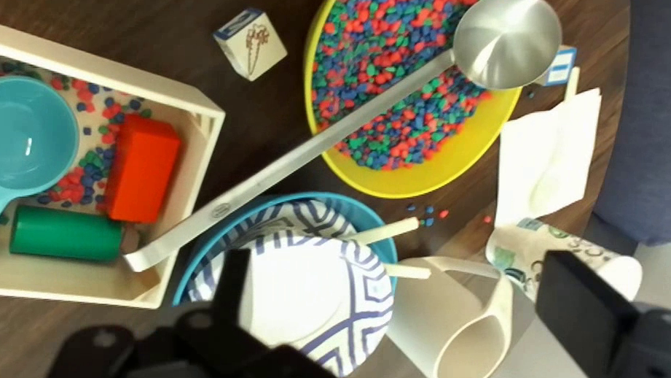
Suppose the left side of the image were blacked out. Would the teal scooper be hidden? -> yes
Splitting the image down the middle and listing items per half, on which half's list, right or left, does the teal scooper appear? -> left
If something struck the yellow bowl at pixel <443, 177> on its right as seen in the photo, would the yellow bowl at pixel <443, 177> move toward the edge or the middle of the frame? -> the middle
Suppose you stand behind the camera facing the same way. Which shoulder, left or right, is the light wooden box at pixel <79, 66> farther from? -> right
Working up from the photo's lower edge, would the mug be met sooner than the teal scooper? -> yes
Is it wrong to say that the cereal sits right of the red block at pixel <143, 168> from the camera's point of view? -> no
